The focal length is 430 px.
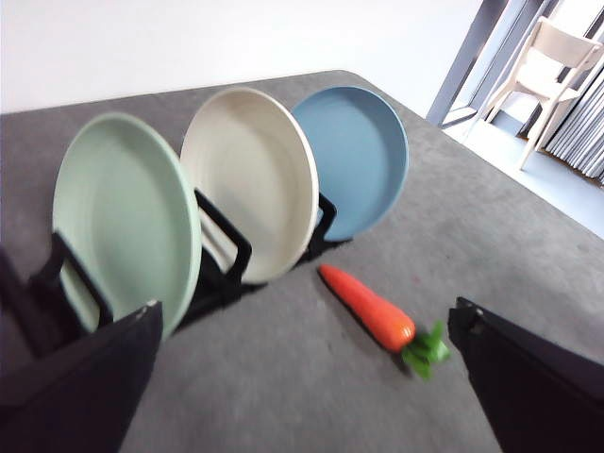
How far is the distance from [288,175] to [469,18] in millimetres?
1236

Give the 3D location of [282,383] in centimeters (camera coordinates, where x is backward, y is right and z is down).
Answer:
(-43.3, -2.7, 15.8)

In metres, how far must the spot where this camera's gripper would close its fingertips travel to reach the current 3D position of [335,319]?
0.39

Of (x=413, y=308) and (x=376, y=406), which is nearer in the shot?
(x=376, y=406)

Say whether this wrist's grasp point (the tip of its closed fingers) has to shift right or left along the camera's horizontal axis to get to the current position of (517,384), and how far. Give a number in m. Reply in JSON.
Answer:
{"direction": "right", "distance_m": 0.048}

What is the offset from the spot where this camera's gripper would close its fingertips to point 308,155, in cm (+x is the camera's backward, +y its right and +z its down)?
(-26.6, -0.1, -9.4)

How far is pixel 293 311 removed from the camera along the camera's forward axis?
50.5 cm

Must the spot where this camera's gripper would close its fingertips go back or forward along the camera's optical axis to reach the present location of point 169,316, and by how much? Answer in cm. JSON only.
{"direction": "forward", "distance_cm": 21.3}

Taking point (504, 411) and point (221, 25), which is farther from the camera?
point (221, 25)

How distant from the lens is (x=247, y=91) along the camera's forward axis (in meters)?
0.43

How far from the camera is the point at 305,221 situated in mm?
418

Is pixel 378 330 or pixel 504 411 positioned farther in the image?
pixel 378 330

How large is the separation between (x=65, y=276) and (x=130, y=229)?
0.08 metres

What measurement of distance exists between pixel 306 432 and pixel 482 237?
0.47m

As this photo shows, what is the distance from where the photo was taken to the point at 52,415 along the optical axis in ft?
0.27

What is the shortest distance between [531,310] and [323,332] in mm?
333

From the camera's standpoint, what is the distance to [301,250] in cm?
42.1

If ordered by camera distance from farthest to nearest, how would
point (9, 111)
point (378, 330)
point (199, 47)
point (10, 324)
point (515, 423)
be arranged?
point (199, 47)
point (9, 111)
point (378, 330)
point (10, 324)
point (515, 423)

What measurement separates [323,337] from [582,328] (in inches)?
15.97

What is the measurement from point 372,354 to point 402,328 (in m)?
0.05

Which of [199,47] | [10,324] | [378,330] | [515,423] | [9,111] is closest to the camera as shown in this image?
[515,423]

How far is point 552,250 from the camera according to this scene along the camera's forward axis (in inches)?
29.83

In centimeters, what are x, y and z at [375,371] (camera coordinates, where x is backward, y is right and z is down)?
(-47.5, 7.3, 16.0)

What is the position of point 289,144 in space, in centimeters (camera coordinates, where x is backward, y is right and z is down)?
(-41.9, -1.9, -8.1)

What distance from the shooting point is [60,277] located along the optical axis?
0.42m

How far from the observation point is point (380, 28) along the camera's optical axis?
1092 mm

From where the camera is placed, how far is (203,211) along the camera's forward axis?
1.666 feet
